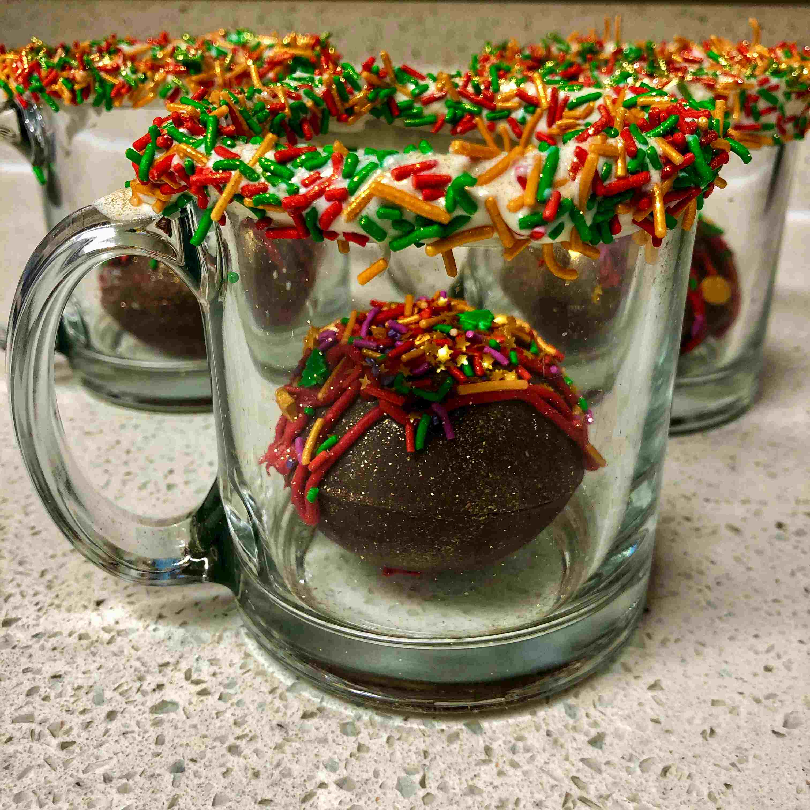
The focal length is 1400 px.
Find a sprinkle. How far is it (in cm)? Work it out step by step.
Position in the image: (409, 202)
Edges: (371, 186), (449, 220)
Size in pixels = √((449 - 371)² + (220 - 186)²) = 85 px
True size ≈ 1.3 cm
Depth = focal length × true size / size in pixels = 1400 × 1.3 / 85 = 21.4 cm
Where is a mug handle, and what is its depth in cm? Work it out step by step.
Position in the image: (42, 419)
Edges: (62, 221), (136, 581)
Size in pixels = √((136 - 62)² + (581 - 221)²) = 368 px
True size ≈ 7.0 cm
Depth = focal length × true size / size in pixels = 1400 × 7.0 / 368 = 26.6 cm
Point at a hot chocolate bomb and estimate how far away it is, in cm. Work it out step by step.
Position in the image: (431, 437)
Edges: (278, 432), (594, 449)
Size in pixels = √((594 - 278)² + (449 - 432)²) = 316 px
True size ≈ 5.9 cm
Depth = focal length × true size / size in pixels = 1400 × 5.9 / 316 = 26.1 cm
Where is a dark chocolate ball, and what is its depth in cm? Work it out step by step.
Position in the image: (449, 489)
Edges: (321, 511), (581, 462)
Size in pixels = √((581 - 321)² + (511 - 462)²) = 265 px
True size ≈ 4.9 cm
Depth = focal length × true size / size in pixels = 1400 × 4.9 / 265 = 25.9 cm
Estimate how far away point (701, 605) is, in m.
0.297
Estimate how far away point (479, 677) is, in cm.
26.2
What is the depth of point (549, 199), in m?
0.217
